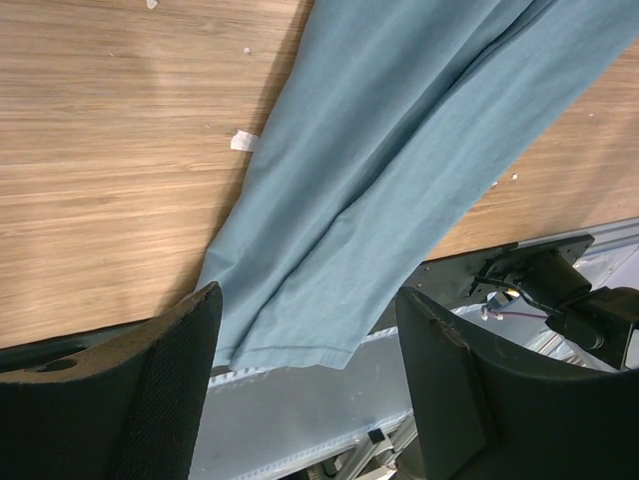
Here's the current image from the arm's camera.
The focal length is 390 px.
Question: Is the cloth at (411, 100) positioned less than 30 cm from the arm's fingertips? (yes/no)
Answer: yes

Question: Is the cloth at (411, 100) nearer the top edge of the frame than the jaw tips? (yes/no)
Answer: yes

